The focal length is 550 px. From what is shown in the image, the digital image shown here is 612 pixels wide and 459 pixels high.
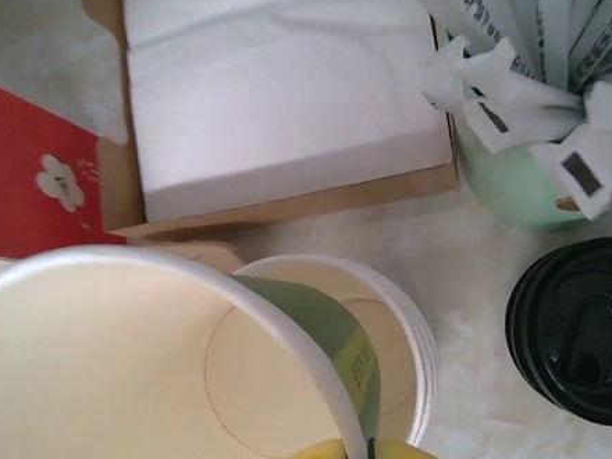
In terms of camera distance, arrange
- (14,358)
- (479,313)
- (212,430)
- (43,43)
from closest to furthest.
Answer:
1. (14,358)
2. (212,430)
3. (479,313)
4. (43,43)

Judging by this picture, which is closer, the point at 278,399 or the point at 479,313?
the point at 278,399

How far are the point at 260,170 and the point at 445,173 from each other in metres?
0.117

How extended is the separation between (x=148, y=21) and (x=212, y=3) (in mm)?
47

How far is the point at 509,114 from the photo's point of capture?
0.475 ft

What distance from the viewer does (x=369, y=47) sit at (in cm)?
33.7

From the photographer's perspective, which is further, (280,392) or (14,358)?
(280,392)

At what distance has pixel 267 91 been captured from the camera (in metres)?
0.353

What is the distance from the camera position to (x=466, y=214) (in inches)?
12.79

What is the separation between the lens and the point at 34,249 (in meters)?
0.308

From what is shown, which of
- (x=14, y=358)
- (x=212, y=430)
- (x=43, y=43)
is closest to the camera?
(x=14, y=358)

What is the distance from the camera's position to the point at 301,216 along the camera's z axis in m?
0.349

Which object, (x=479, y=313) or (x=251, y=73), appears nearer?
(x=479, y=313)

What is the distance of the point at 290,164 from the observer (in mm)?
342

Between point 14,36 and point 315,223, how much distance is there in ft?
0.954

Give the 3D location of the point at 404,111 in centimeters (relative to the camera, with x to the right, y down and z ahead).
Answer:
(5.8, -6.9, 32.3)

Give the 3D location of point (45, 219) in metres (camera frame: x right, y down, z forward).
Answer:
(-0.147, -0.005, 0.325)

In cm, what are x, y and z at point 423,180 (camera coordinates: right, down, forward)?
(6.5, -2.7, 29.8)

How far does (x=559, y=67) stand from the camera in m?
0.220

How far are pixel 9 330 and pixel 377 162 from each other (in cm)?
24.8

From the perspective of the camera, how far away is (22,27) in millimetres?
455

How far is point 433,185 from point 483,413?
0.446 ft

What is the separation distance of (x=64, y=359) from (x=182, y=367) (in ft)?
0.133
